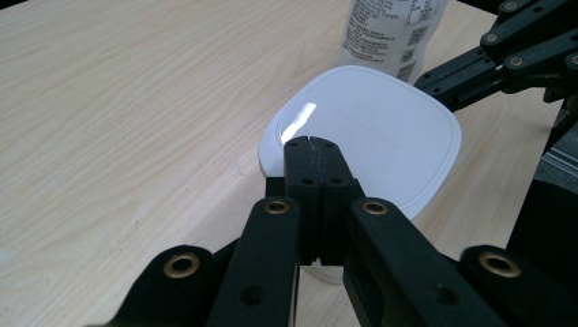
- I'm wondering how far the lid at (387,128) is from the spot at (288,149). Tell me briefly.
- Around 1.7 inches, point to point.
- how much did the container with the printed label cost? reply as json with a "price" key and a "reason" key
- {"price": null, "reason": "can't tell the price from the photo"}
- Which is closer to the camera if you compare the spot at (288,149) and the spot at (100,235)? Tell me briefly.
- The spot at (288,149).
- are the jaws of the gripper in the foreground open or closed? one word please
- closed
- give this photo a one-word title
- grippers
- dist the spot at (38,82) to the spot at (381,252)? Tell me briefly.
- Looks like 15.0 inches.
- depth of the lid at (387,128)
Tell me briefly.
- 4.7 inches.
